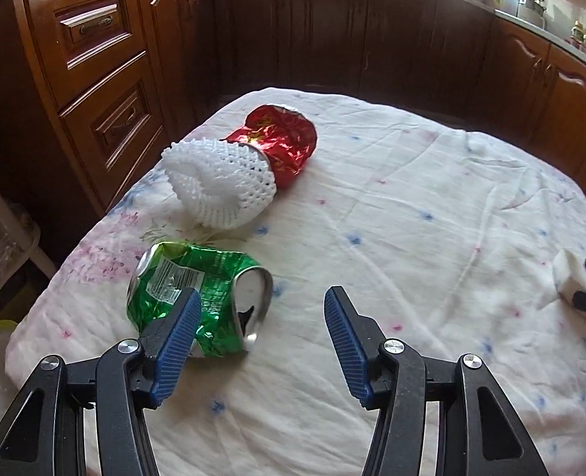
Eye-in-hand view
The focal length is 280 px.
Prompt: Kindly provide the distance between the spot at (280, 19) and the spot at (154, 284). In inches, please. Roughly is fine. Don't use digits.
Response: Fifty-one inches.

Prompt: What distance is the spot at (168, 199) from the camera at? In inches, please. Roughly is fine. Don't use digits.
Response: Nine inches.

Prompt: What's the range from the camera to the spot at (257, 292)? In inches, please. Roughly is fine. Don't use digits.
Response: Six inches.

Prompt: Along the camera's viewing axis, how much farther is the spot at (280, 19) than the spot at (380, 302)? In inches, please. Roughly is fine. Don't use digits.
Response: Thirty-one inches.

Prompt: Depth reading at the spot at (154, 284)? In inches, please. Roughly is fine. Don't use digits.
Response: Six inches.

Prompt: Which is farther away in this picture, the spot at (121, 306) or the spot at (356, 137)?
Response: The spot at (356, 137).

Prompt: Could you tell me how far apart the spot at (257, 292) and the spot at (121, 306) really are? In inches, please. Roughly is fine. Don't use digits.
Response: Four inches.

